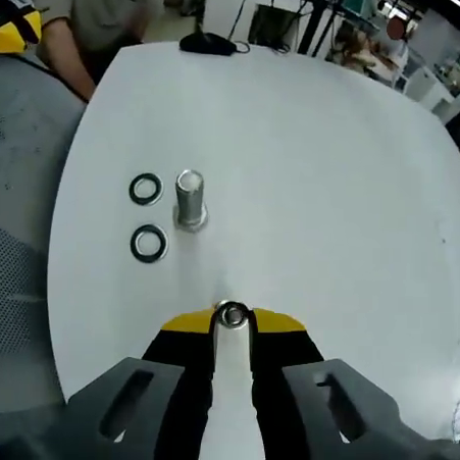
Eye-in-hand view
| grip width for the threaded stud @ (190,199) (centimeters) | 2.0 |
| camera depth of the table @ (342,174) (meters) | 0.254 |
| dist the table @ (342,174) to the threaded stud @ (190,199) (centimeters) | 21.3 |
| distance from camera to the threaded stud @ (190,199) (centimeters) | 14.8 |
